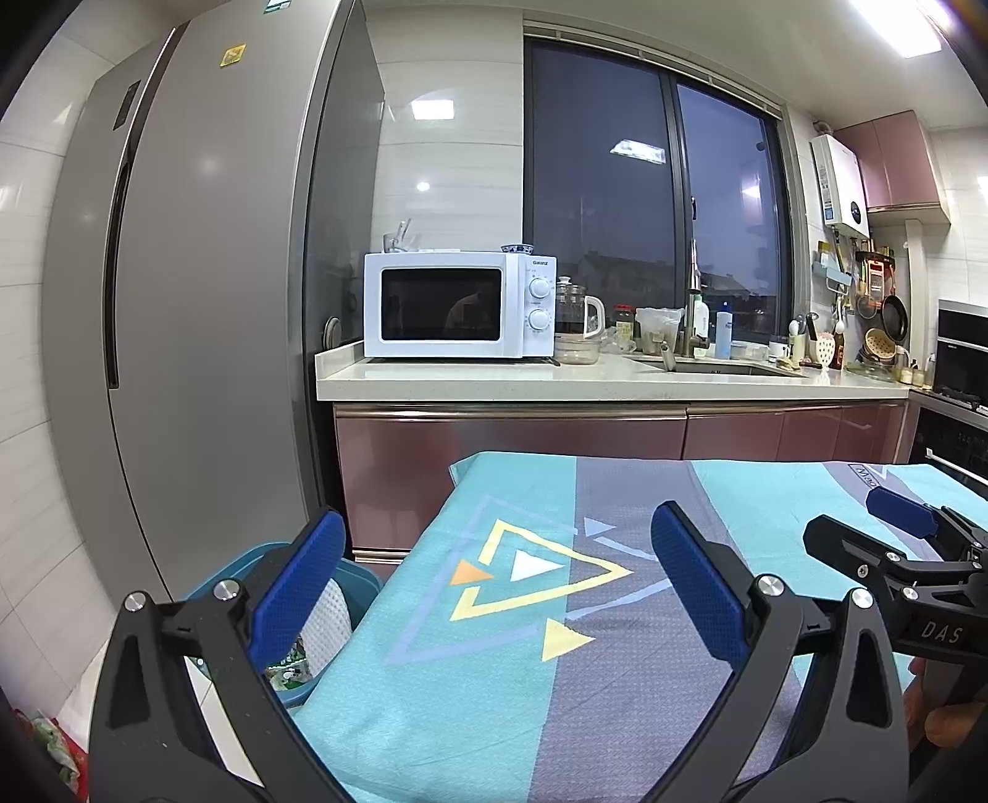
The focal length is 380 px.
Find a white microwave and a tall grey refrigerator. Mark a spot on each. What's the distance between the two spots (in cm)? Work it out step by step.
White microwave: at (468, 305), depth ≈ 84.7 cm
Tall grey refrigerator: at (210, 224), depth ≈ 47.1 cm
Gap in the image plane ≈ 44.5 cm
Depth gap = 84.7 − 47.1 = 37.6 cm
Straight-line distance = √(gap in the image plane² + depth gap²) = √(44.5² + 37.6²) = 58.3 cm
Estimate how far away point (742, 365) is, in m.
1.177
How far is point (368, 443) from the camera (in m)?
0.685
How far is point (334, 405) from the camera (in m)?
0.667
